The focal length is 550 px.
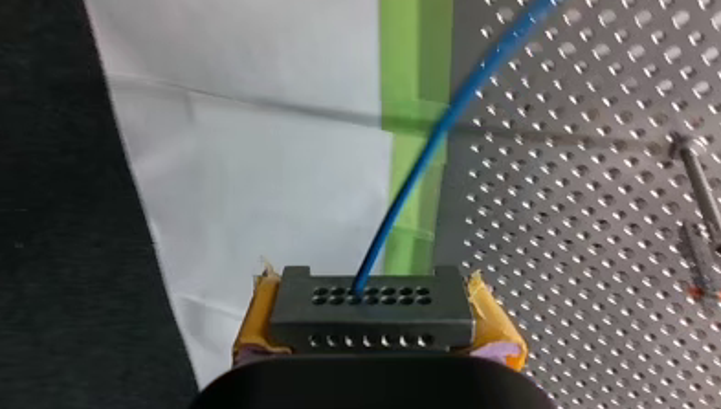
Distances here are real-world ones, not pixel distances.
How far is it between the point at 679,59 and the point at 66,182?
1.623 ft

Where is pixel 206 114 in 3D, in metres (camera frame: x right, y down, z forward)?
(-0.130, -0.076, 0.470)

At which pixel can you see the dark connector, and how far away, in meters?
(371,309), 0.115 meters

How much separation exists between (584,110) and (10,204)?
0.463 metres

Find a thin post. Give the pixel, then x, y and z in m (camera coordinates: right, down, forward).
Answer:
(698, 178), at (0.188, -0.014, 0.310)

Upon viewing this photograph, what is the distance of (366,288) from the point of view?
0.399 ft

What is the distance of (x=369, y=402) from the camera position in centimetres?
7.5

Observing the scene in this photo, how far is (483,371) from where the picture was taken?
8.1 cm

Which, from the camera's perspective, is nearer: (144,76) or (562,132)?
(562,132)

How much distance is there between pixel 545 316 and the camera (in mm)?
438

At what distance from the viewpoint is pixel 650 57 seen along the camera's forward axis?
0.334 m

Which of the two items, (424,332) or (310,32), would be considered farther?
(310,32)

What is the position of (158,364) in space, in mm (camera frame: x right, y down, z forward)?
(-234, 185, 639)

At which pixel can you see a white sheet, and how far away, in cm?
(265,167), 47.3 cm

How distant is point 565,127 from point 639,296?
14.1 centimetres

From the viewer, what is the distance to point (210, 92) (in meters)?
0.459

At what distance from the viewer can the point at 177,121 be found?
19.16 inches

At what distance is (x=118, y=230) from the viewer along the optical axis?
556mm

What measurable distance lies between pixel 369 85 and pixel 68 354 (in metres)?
0.406
